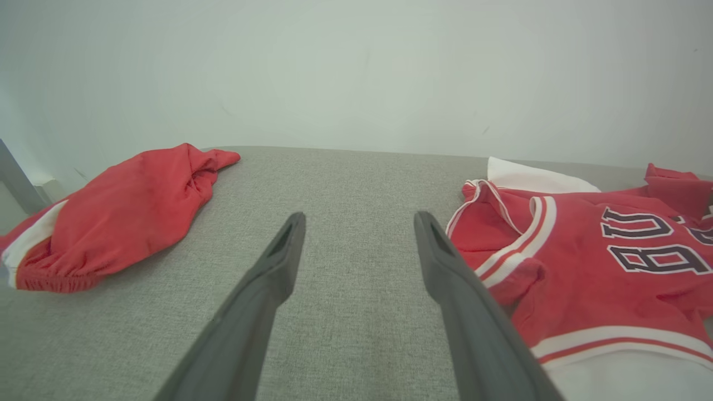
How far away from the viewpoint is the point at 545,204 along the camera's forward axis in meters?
0.225

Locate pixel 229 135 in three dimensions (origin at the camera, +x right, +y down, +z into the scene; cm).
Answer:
(-30.1, -13.2, 63.9)

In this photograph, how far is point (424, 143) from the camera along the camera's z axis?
0.625 meters

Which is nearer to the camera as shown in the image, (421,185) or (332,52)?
(421,185)

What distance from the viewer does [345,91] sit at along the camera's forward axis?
577 mm

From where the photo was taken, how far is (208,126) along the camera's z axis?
63.1cm

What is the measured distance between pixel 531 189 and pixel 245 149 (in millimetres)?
427

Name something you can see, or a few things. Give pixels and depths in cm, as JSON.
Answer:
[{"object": "garment", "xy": [601, 261], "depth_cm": 21.4}]

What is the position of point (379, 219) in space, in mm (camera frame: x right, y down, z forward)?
(23, 29, 282)

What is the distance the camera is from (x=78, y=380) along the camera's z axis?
0.533 ft

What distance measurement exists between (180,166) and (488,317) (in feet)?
1.176

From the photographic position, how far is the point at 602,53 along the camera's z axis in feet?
1.686

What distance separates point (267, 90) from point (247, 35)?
0.352 ft

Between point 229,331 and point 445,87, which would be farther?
point 445,87

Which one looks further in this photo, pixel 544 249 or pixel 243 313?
pixel 544 249

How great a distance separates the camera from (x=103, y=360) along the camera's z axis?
172 millimetres

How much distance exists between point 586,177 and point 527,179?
0.539ft

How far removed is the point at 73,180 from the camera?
2.379 feet
